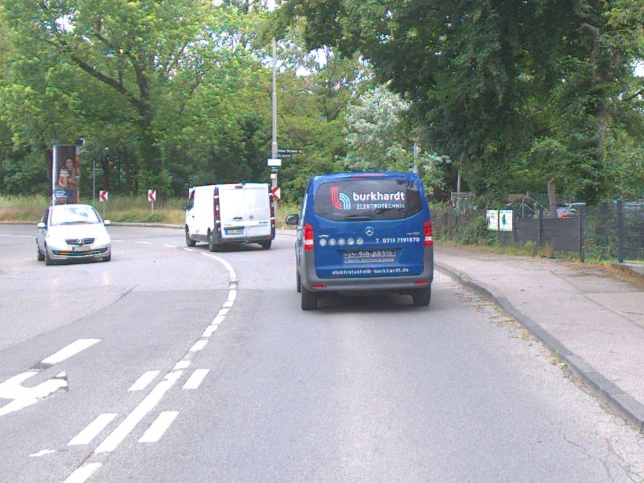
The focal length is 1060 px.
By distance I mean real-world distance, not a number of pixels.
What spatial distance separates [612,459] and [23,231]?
4653 centimetres

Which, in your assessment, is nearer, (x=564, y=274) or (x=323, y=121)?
(x=564, y=274)

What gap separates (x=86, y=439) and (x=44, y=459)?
56cm

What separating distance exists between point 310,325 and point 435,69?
16.8m

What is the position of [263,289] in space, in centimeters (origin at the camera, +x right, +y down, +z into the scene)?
(-100, 79, 1857)

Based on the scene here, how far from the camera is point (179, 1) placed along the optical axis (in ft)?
174

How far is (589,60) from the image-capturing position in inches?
1027

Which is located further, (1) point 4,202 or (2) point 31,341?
(1) point 4,202

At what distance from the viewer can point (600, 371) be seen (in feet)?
29.0

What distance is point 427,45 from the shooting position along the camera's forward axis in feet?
106

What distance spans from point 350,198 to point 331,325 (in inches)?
71.9

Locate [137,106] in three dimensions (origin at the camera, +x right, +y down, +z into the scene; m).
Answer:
(-9.42, -6.61, 55.12)

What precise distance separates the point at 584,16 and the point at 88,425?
65.1 ft

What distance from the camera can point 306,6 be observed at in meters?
30.4

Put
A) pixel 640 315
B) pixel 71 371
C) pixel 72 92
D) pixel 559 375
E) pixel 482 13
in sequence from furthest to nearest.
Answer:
pixel 72 92 > pixel 482 13 > pixel 640 315 > pixel 71 371 > pixel 559 375

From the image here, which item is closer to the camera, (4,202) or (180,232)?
(180,232)

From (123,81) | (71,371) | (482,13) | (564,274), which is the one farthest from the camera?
(123,81)

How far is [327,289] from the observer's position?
1407 centimetres

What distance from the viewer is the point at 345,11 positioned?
28.9 meters

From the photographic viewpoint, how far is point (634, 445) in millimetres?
6573

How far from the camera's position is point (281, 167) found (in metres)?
54.1

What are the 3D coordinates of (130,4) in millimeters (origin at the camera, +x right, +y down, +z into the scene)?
(-8430, -9994, 47435)

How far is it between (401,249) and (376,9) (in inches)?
483
